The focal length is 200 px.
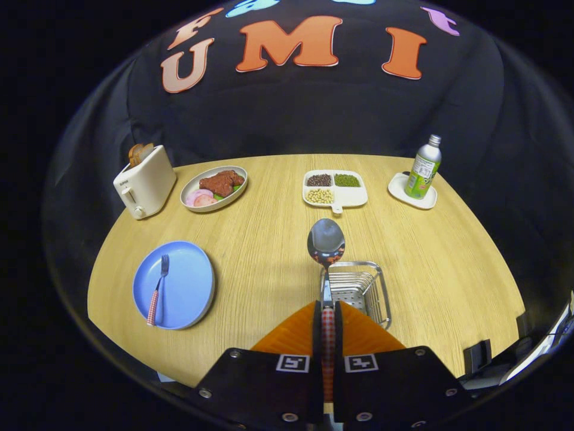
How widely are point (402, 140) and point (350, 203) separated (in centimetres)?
47.0

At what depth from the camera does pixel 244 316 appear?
263 mm

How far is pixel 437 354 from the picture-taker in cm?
14.5

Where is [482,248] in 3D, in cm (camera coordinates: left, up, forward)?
(-42.9, -8.1, 26.6)

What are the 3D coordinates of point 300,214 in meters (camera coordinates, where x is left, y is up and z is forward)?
(-0.029, 0.004, 0.431)

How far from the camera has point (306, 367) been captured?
5.5cm

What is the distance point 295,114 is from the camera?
0.624 metres

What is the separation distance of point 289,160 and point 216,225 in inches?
14.76

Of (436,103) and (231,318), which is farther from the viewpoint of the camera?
(436,103)

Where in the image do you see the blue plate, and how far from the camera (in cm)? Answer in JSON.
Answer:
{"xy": [192, 282], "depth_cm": 31.3}

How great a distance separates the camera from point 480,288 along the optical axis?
7.93 inches

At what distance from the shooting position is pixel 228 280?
1.046 feet

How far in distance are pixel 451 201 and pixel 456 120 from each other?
0.449 meters

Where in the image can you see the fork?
(155,294)

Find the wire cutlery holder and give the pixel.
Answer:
(359, 290)

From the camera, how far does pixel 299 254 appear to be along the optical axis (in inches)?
13.58

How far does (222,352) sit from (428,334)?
1.031 feet

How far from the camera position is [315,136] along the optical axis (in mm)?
678

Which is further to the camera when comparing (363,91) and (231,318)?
(363,91)

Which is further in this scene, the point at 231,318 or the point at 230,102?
the point at 230,102
